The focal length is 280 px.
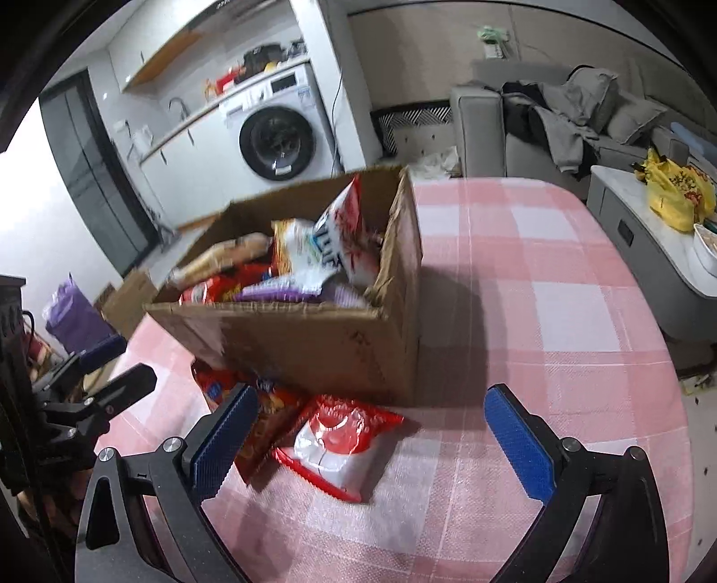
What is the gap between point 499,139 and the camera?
119.0cm

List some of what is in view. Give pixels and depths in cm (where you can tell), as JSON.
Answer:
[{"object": "red chip bag", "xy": [265, 404]}, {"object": "red-and-white bag", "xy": [336, 444], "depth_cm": 16.4}]

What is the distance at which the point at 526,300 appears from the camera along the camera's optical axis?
23.8 cm

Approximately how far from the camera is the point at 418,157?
2.112 m

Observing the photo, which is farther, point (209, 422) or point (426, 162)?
point (426, 162)

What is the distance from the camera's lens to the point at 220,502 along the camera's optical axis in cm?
16.2

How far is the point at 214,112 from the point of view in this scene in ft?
4.650

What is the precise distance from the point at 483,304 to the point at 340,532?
0.228 metres

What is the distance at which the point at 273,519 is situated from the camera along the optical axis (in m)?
0.151

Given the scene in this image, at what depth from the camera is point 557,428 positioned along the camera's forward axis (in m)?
0.153

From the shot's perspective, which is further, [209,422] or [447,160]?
[447,160]

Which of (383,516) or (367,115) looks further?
(367,115)

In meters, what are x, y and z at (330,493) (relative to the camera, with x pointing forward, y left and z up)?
(0.153, 0.027, -0.123)

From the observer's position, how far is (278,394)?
0.652 feet

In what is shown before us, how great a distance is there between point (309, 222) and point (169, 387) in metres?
0.266

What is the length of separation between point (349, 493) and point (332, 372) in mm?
82

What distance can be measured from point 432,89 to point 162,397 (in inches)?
95.36

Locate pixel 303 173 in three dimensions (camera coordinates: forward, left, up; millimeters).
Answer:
(1944, 533, 1080)
